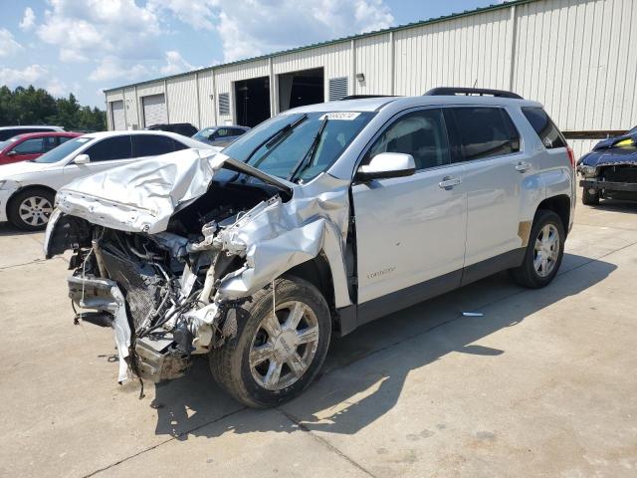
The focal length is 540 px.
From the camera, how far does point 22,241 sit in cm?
858

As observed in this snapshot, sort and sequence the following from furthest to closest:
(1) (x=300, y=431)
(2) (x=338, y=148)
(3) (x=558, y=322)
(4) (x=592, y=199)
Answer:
1. (4) (x=592, y=199)
2. (3) (x=558, y=322)
3. (2) (x=338, y=148)
4. (1) (x=300, y=431)

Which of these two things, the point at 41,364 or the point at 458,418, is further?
the point at 41,364

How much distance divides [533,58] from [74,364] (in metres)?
14.3

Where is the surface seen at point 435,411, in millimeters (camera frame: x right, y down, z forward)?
(714, 1055, 3273)

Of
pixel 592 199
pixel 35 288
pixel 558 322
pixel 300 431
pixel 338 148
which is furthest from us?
pixel 592 199

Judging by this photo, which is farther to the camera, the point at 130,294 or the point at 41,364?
the point at 41,364

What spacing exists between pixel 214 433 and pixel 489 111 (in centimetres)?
359

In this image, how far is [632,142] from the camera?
32.4ft

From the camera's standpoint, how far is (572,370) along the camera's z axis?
378cm

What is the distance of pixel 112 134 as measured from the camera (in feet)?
32.0

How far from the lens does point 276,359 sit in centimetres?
329

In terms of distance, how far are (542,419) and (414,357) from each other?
1073mm

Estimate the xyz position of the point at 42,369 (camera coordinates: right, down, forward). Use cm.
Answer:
(-205, 97, 398)

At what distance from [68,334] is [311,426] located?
263 cm

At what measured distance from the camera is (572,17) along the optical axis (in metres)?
13.7

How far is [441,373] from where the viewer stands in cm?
376

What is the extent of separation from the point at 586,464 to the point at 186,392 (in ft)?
7.95

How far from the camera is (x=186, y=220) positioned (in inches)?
149

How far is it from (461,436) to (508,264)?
241cm

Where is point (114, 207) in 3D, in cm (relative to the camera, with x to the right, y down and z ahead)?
(-122, -19, 321)

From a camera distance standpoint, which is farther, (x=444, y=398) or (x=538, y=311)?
(x=538, y=311)

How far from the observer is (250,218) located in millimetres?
3029
